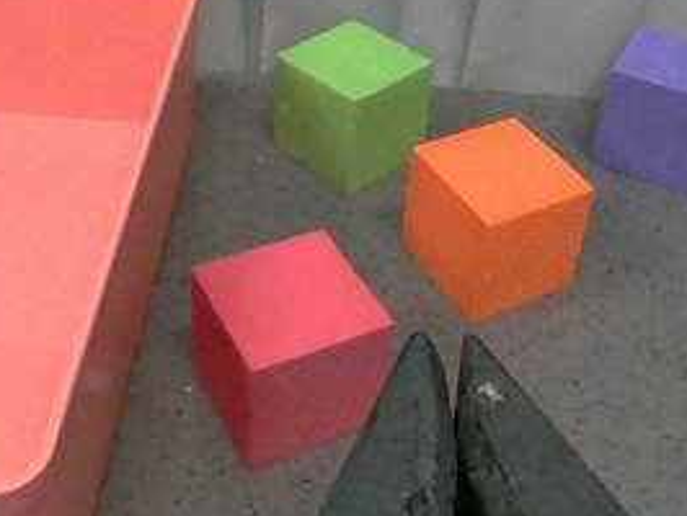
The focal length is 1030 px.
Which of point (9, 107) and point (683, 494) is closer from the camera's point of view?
point (683, 494)

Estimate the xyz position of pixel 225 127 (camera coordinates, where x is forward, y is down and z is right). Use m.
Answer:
(0.599, -0.077, -0.069)

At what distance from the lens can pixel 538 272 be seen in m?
0.49

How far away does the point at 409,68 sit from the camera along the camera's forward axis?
1.777 ft

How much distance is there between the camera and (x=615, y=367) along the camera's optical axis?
46.9 centimetres

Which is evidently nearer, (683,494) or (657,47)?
(683,494)

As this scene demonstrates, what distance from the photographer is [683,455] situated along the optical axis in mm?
434

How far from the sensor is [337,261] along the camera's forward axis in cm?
41.7

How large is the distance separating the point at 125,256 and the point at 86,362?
63mm

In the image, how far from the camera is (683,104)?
54.3 cm

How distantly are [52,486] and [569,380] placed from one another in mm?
245

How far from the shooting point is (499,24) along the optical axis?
1.998 feet

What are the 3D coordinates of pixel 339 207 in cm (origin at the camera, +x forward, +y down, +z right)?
(54.7, -2.7, -0.2)

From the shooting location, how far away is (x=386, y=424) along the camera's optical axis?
0.280 ft

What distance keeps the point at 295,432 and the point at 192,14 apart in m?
0.21

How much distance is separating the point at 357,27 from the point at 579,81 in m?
0.15

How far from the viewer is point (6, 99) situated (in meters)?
0.58

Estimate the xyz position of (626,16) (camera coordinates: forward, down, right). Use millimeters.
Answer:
(600, -143, 167)

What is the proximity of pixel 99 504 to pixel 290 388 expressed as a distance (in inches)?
3.39
